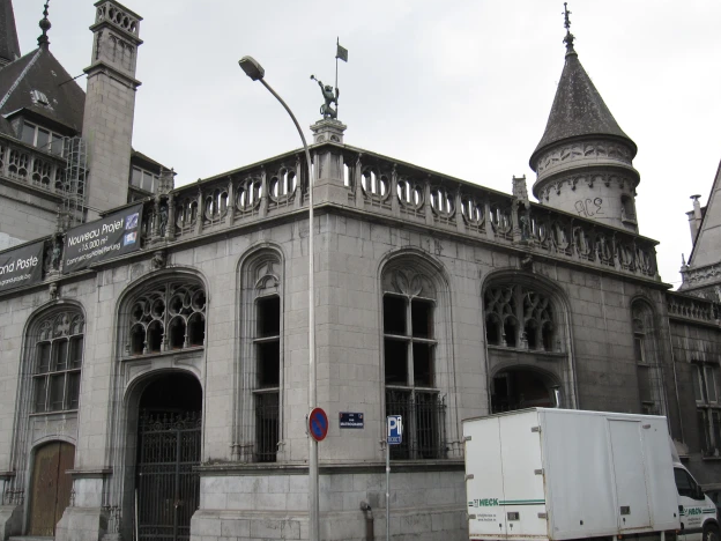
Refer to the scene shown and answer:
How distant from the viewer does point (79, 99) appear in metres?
34.7

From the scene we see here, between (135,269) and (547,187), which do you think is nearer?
(135,269)

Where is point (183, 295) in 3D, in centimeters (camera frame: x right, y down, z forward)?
(-481, 68, 1976)

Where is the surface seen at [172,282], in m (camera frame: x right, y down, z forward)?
(-5.18, 0.34, 20.09)

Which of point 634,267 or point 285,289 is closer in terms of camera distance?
point 285,289

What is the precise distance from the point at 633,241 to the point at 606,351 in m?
4.99

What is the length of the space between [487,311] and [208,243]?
7.79 m

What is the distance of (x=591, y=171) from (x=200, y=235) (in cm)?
1968

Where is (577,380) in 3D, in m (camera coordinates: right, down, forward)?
(6.41, 3.27, 21.19)

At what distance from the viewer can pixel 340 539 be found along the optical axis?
48.4 feet

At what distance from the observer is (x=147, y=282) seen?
20339mm

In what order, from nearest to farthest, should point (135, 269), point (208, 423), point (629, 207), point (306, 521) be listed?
point (306, 521)
point (208, 423)
point (135, 269)
point (629, 207)

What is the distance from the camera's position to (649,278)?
25.2 meters

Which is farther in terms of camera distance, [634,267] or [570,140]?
[570,140]

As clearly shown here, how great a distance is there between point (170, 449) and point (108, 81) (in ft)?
58.1

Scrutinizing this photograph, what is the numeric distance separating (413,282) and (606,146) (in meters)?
18.0

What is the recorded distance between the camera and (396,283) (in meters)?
18.3

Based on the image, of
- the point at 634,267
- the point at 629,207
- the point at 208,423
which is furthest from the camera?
the point at 629,207

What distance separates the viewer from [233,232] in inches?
727

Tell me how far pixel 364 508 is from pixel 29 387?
13.8m

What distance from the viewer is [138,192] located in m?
33.9

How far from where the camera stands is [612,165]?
105 ft

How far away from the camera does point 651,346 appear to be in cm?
2454
